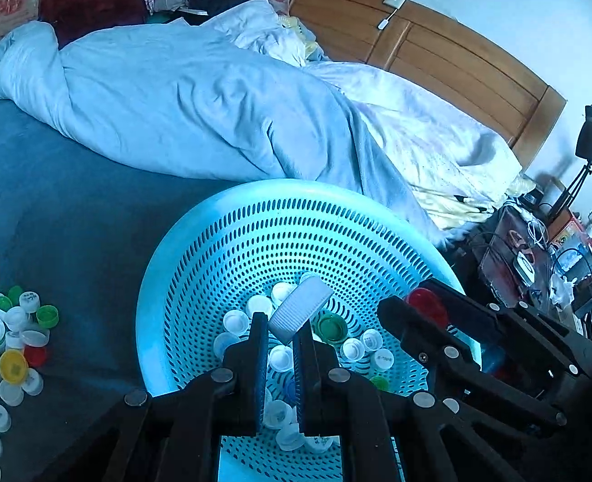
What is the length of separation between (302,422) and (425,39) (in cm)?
134.0

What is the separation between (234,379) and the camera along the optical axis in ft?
0.24

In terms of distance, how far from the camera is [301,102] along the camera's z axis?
535mm

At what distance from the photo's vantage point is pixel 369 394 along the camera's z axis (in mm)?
68

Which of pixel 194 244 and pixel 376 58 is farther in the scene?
pixel 376 58

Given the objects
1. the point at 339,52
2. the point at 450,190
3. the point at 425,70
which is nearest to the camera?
the point at 450,190

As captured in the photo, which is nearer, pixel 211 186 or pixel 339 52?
pixel 211 186

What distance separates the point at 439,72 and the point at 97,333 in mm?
1339

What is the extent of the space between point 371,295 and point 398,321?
22.4cm

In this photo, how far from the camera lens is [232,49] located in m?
0.81

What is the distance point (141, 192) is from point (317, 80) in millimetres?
480

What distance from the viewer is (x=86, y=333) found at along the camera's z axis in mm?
238

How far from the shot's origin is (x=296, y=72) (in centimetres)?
60.0

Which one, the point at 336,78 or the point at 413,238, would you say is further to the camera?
the point at 336,78

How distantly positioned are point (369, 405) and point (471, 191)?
0.66 m

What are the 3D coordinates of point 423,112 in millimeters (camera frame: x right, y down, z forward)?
(399, -394, 731)

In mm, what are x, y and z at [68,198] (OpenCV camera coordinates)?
(-379, -76, 349)

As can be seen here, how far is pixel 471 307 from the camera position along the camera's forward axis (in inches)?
4.80

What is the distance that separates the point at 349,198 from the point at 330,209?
0.03 metres

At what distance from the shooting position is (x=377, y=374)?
30.0 cm

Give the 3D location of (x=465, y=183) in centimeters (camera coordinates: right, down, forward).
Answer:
(39.5, -13.5, 55.2)

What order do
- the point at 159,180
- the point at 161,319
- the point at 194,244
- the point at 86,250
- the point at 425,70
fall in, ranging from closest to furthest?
the point at 161,319 → the point at 194,244 → the point at 86,250 → the point at 159,180 → the point at 425,70

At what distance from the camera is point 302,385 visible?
0.246ft
